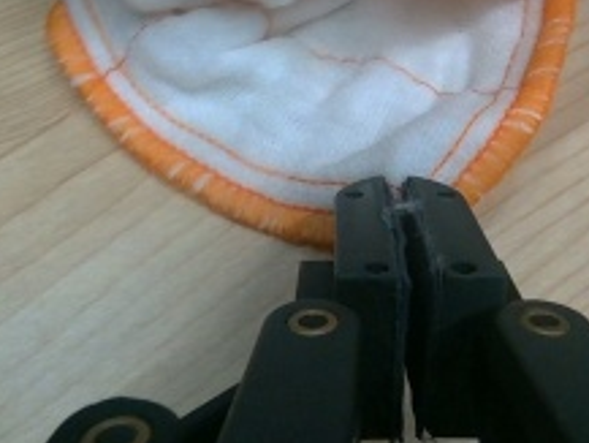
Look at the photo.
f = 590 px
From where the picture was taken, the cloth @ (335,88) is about 0.120m away.
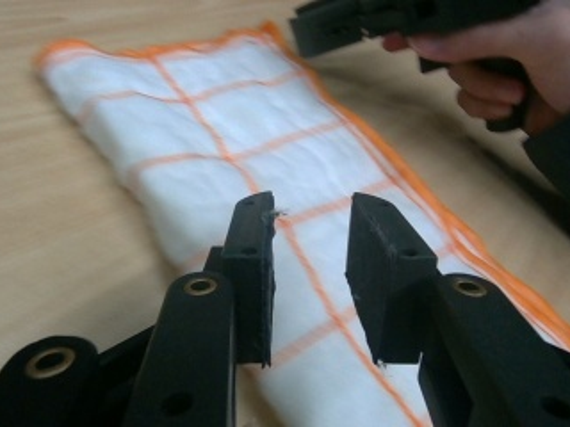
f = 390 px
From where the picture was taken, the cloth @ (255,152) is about 0.189m away.
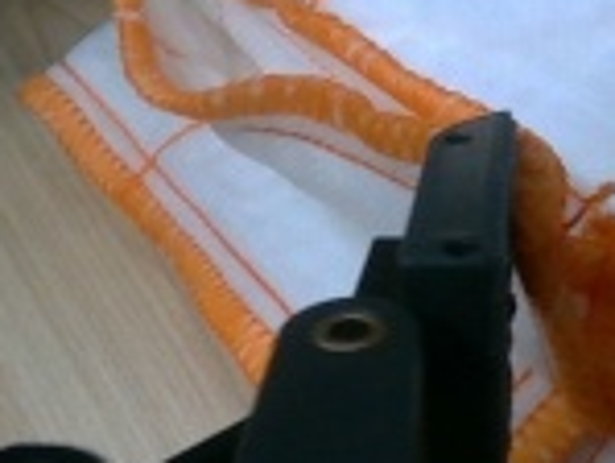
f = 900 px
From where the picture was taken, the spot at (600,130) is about 0.133m away.
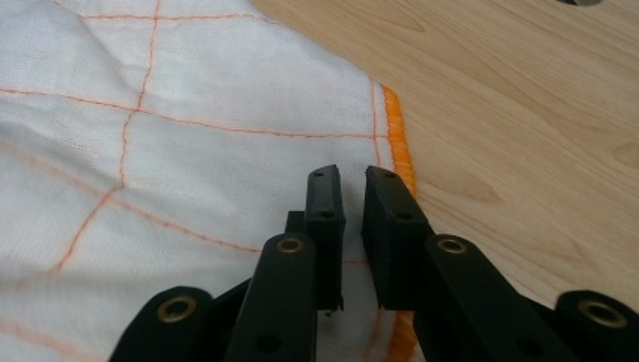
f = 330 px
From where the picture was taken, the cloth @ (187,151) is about 0.120m away.
